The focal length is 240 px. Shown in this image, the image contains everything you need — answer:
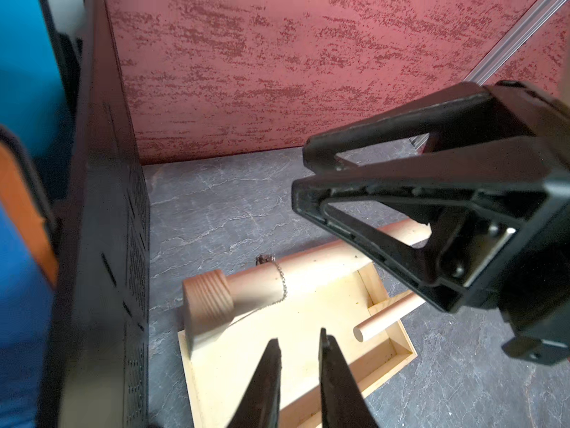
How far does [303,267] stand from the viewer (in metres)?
0.12

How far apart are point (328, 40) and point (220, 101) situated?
0.18 metres

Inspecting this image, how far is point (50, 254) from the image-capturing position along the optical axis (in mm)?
78

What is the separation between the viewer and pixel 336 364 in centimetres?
7.6

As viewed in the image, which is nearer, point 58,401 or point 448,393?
point 58,401

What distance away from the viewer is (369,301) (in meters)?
0.41

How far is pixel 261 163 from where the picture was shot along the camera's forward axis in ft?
1.56

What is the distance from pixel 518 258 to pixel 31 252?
0.15 m

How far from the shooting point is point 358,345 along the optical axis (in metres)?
0.36

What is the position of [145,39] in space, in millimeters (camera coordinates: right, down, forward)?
(-149, -176, 270)

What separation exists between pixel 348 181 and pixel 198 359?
298 millimetres

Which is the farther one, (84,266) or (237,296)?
(237,296)

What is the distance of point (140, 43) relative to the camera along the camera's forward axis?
27.2 centimetres

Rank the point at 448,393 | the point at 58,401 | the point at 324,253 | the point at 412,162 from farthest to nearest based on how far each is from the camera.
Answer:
1. the point at 448,393
2. the point at 324,253
3. the point at 412,162
4. the point at 58,401

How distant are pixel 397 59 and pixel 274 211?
357mm

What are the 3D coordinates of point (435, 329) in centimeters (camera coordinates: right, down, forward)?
(28.0, 19.9, 42.5)

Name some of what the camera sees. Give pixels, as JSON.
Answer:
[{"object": "thin chain necklace", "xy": [282, 284]}]

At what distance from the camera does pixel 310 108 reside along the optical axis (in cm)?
46.2
